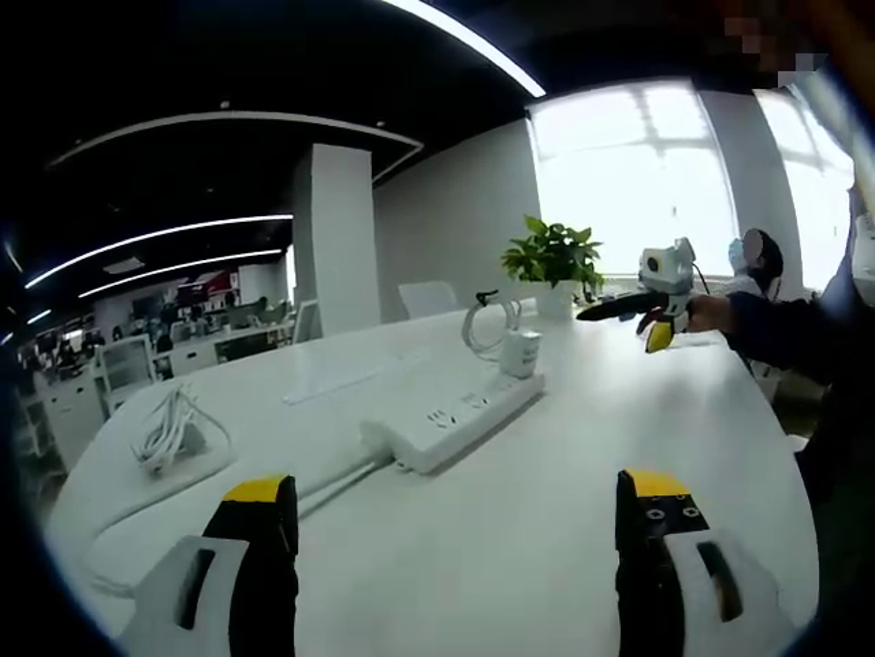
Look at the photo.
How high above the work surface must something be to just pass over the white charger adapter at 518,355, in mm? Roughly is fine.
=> 78 mm.
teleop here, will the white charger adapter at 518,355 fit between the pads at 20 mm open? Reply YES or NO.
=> NO.
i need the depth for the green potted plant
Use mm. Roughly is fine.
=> 887 mm.
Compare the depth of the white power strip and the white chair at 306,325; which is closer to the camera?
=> The white power strip.
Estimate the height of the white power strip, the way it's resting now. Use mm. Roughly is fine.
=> 31 mm.
